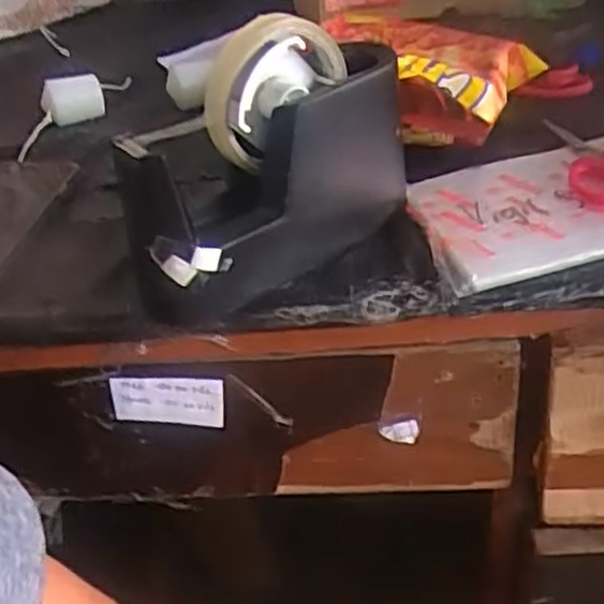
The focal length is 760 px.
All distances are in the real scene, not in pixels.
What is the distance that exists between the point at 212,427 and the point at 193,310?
95 millimetres

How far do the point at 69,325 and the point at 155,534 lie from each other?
292 millimetres

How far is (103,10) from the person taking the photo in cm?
82.8

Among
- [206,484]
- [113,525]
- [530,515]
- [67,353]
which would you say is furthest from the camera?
[113,525]

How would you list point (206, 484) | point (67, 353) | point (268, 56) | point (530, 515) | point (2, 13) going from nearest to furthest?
point (268, 56), point (67, 353), point (206, 484), point (530, 515), point (2, 13)

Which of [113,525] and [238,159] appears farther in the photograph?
[113,525]

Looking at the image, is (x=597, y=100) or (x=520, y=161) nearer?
(x=520, y=161)

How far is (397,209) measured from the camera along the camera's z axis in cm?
47.3

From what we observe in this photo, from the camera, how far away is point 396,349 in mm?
441

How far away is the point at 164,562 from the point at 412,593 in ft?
0.701

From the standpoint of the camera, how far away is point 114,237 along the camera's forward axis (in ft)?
1.658

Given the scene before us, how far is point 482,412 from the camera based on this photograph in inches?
18.13

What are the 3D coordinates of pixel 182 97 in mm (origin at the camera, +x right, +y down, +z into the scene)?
(-98, -169, 624)

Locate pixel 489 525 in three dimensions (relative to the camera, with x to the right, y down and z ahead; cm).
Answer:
(14.5, 17.3, 58.8)

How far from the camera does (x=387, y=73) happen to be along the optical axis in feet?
1.400

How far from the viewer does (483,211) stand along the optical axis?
466mm

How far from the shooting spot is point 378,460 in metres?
0.480

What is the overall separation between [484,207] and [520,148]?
82 millimetres

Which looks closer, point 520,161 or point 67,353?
point 67,353

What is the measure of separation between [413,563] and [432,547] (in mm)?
22

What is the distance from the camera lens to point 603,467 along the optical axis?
45.9cm

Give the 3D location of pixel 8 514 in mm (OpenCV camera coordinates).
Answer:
(-121, 87, 314)

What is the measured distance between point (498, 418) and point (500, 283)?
91 millimetres
